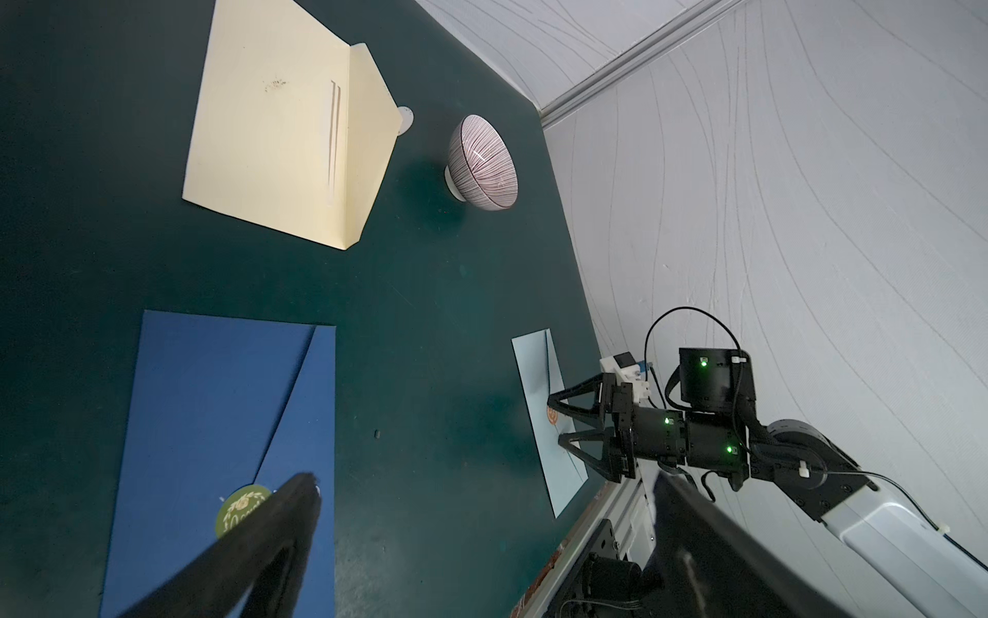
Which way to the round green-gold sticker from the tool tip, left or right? Left
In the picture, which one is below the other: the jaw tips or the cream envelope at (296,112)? The jaw tips
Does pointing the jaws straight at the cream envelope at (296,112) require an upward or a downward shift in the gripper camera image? Up
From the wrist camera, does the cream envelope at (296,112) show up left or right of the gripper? Left
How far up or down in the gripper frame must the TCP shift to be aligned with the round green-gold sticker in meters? Down 0.101 metres
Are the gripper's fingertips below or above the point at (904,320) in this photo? Below
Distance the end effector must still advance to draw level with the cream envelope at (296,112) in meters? Roughly 0.267 metres
